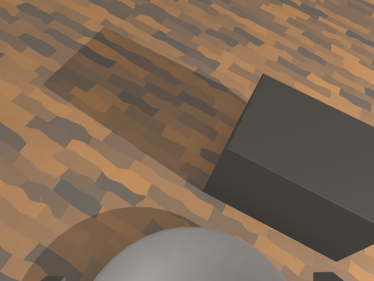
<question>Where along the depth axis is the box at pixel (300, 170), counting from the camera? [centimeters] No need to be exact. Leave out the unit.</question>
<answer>26</answer>
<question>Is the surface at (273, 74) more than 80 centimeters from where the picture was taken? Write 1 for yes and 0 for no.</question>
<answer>0</answer>
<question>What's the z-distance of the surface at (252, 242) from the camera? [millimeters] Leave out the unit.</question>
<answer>299</answer>
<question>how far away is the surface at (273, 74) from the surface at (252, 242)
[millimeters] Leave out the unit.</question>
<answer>218</answer>
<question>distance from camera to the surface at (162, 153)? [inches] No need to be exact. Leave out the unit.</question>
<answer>13</answer>
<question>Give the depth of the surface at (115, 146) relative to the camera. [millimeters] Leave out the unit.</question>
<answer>325</answer>
